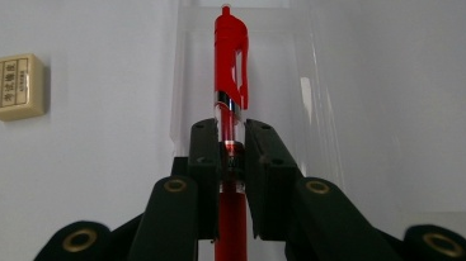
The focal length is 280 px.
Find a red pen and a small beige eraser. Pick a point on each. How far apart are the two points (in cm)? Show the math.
Red pen: pixel (230, 28), depth ≈ 11.4 cm
Small beige eraser: pixel (17, 74), depth ≈ 14.4 cm
Gap in the image plane ≈ 11.0 cm
Depth gap = 14.4 - 11.4 = 3.0 cm
Total distance = √(gap in the image plane² + depth gap²) = √(11.0² + 3.0²) = 11.4 cm
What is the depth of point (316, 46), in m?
0.165
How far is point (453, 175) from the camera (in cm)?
13.9
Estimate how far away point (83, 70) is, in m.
0.160
